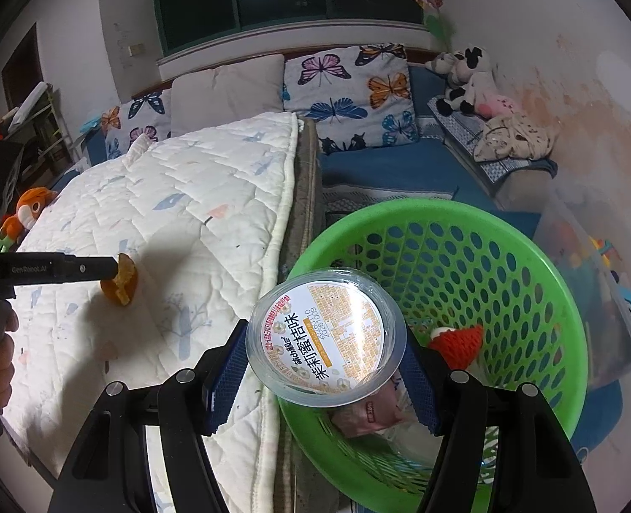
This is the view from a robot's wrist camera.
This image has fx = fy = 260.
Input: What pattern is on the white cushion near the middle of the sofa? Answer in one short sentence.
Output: It is printed with colourful butterflies.
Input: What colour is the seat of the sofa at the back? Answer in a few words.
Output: Blue
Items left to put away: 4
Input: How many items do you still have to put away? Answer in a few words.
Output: 4 items
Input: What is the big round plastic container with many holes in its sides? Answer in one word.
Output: Basket
Input: Where along the depth axis is the green basket at (540, 259), counting from the camera?
Output: That's 182 mm.
